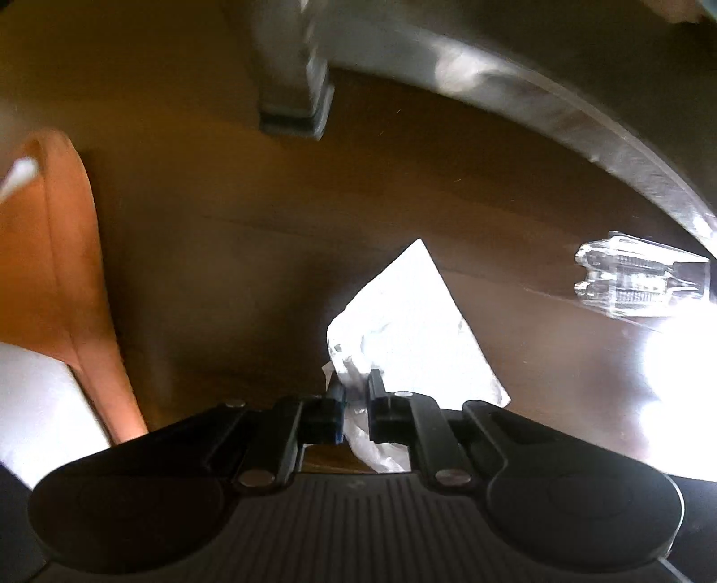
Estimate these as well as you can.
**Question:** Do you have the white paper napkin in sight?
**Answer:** yes

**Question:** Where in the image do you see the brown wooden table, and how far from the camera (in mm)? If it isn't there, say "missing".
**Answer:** column 224, row 224, 175 mm

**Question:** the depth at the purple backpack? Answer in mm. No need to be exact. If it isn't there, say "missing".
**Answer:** missing

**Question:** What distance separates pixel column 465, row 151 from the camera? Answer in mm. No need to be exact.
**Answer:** roughly 180 mm

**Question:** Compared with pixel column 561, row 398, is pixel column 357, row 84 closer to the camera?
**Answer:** yes

